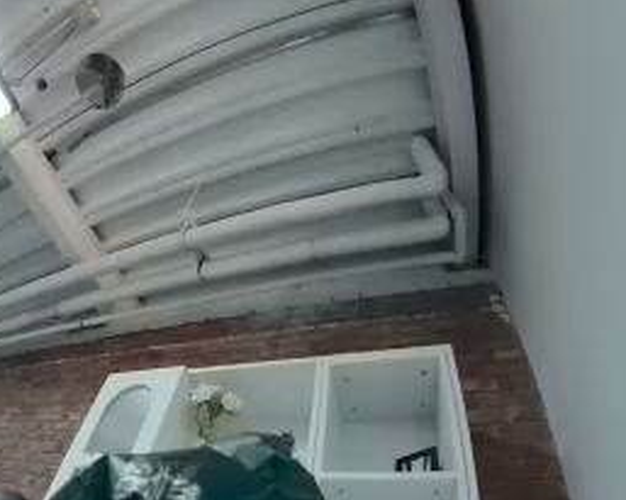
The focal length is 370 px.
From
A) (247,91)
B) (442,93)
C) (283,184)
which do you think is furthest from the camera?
(283,184)

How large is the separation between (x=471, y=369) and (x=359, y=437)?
0.479 meters

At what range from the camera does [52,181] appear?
5.797ft

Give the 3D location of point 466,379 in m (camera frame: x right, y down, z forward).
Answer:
(0.516, 0.392, 1.157)

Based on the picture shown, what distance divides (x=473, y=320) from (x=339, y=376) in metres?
0.715

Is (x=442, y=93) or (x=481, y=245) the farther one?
(x=481, y=245)

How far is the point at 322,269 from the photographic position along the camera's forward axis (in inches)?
62.82

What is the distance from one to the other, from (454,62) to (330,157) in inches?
25.82

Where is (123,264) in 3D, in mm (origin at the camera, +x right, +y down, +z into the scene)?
(-874, 34, 1585)

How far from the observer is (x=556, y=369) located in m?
0.971

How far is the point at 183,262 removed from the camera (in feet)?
5.313

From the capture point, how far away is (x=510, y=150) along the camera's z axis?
1.257m

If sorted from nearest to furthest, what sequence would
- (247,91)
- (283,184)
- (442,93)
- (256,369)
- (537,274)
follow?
(256,369) → (537,274) → (442,93) → (247,91) → (283,184)

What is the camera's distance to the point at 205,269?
1577 mm

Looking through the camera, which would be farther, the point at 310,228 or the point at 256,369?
the point at 310,228

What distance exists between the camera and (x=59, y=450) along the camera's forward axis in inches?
47.64

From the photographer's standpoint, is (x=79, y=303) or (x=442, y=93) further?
(x=79, y=303)

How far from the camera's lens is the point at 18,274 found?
219.9 cm

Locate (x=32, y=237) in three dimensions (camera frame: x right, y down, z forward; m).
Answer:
(-1.810, -0.188, 2.036)

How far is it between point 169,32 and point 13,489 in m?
2.178

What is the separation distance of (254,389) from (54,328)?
1.667 meters

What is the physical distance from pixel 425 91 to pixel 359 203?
0.636 m

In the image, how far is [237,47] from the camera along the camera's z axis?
1.534 metres
